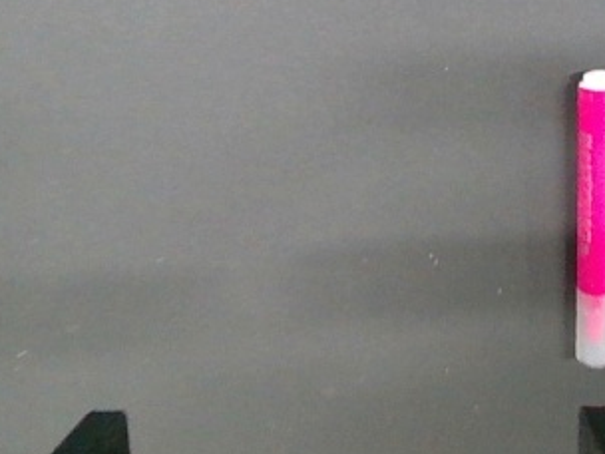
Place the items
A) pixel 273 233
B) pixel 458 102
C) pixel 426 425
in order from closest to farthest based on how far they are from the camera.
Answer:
pixel 458 102
pixel 273 233
pixel 426 425

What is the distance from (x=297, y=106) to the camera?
0.32 m

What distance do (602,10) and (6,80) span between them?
0.24 meters

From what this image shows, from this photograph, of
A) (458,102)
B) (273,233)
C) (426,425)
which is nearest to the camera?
(458,102)

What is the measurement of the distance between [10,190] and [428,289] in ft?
0.60

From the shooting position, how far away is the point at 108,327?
14.16 inches

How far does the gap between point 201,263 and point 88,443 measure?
0.660 feet

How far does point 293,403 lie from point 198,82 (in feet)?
0.50

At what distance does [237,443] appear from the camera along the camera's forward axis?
37.7 cm

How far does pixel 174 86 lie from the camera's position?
12.51 inches

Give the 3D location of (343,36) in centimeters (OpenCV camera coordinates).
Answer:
(1.7, -7.6, 30.5)

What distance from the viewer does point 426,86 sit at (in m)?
0.31

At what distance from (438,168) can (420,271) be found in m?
0.05

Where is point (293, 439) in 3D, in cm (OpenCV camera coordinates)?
(-0.3, 9.9, 37.4)

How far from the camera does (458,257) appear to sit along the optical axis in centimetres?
33.5

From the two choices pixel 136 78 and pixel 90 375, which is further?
pixel 90 375

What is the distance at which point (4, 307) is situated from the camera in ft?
1.18

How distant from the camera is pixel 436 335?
0.35m

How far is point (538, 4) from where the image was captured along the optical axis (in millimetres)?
293

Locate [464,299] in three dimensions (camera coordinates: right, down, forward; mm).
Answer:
(73, 32, 342)

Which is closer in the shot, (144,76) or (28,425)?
(144,76)

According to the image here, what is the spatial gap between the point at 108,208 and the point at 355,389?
13.6 centimetres

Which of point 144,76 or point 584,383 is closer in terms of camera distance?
point 144,76
